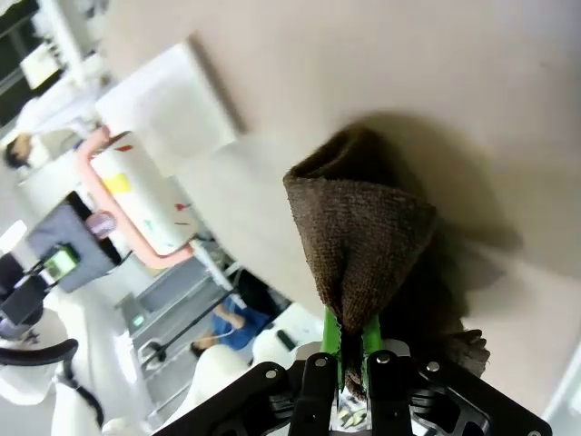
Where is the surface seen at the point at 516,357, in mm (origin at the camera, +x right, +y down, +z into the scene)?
(158, 88, 176)

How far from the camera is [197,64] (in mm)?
249

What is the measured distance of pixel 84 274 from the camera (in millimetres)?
272

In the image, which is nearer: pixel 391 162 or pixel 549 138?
pixel 549 138

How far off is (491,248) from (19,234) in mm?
4592

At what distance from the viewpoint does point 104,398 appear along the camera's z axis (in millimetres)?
2605

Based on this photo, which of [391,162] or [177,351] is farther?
[177,351]

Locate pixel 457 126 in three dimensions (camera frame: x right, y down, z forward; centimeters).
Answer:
(7.2, -4.3, 12.2)

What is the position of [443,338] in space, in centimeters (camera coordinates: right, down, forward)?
(7.0, 4.9, 13.0)

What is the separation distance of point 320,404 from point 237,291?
2307 millimetres

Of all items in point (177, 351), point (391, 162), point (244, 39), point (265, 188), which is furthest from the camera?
point (177, 351)

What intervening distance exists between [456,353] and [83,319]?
4465 millimetres

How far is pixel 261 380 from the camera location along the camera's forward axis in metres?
0.093

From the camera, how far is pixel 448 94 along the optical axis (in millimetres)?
116

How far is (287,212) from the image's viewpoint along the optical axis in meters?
0.331

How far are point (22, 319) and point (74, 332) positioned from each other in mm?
3728

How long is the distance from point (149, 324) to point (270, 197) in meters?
4.804

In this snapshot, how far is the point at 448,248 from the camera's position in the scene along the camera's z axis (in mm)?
175

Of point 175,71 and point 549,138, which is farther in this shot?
point 175,71

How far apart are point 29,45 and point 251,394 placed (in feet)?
17.579

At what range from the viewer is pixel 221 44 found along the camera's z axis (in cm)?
22.1

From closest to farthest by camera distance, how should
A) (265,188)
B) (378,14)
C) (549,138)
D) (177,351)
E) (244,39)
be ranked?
(549,138) → (378,14) → (244,39) → (265,188) → (177,351)

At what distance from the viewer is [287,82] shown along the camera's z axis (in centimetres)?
19.4
